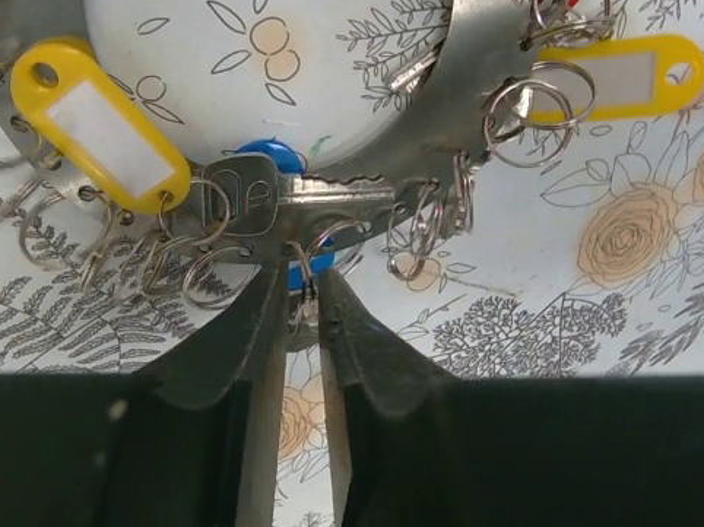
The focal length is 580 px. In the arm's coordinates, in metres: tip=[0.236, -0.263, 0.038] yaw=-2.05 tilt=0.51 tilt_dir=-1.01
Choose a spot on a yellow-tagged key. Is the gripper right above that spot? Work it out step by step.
Yellow-tagged key: pixel (66, 97)
Spot straight below the gripper: (287, 249)
Error right in the picture: about -0.051 m
Error up in the picture: about 0.048 m
Picture right, in the arm's axes = (cos(yaw), sin(yaw)) = (cos(-2.05), sin(-2.05)) = (-0.461, -0.887)
Picture up, in the arm's axes = (-sin(yaw), cos(yaw)) = (0.887, -0.461)
Move = error right * picture right + error up * picture up = -0.051 * (-0.461, -0.887) + 0.048 * (0.887, -0.461) = (0.066, 0.023) m
Goal = tip + move = (0.236, -0.263) + (0.066, 0.023) = (0.302, -0.240) m
Distance to move = sqrt(0.066^2 + 0.023^2) = 0.070 m
Lined up (within 0.02 m)? 0.070 >= 0.02, so no
